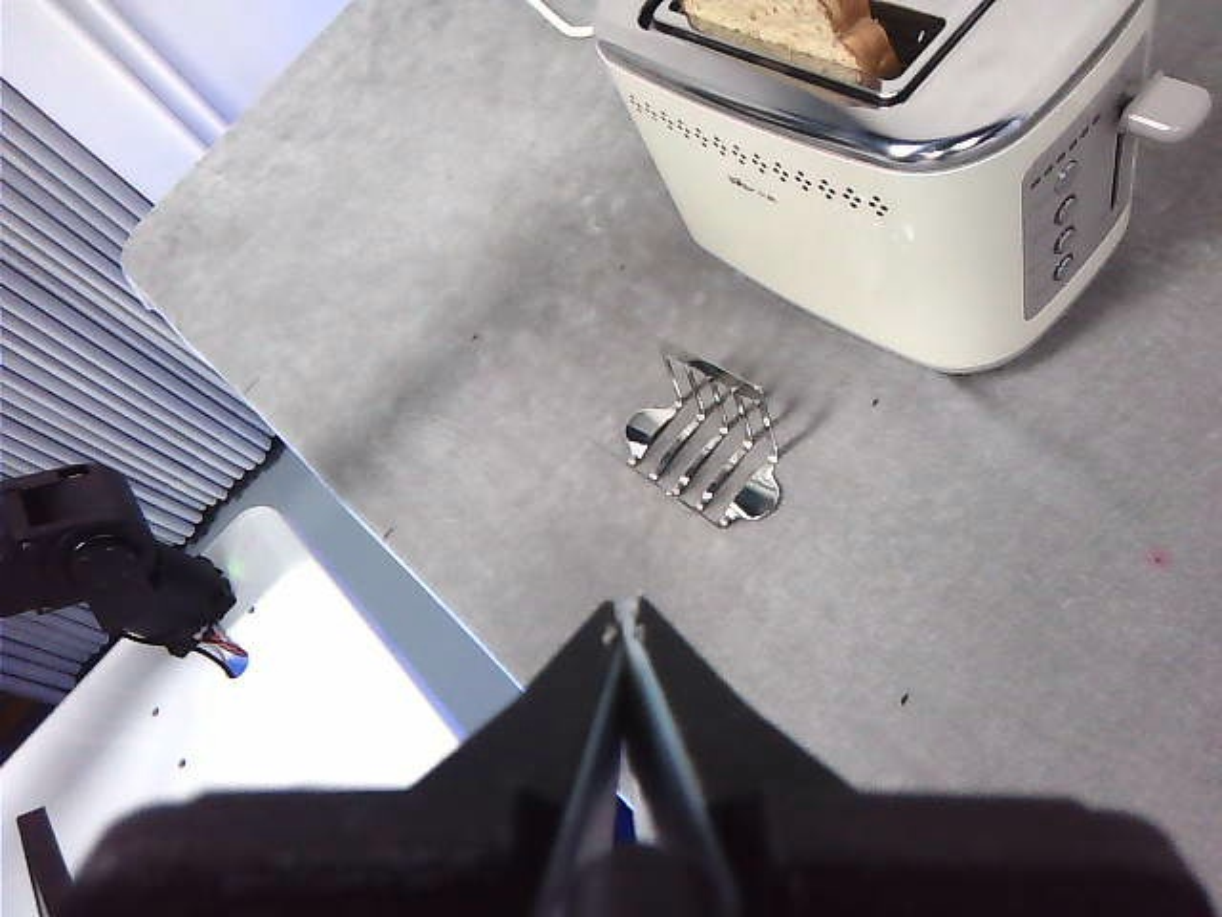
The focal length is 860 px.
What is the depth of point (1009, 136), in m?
0.33
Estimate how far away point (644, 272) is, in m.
0.60
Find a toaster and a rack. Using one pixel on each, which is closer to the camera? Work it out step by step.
Toaster: pixel (898, 213), depth ~ 36.3 cm
Rack: pixel (707, 446), depth ~ 51.8 cm
Compare the depths: 36.3 < 51.8
Closer to the camera: toaster
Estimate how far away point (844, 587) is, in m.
0.45
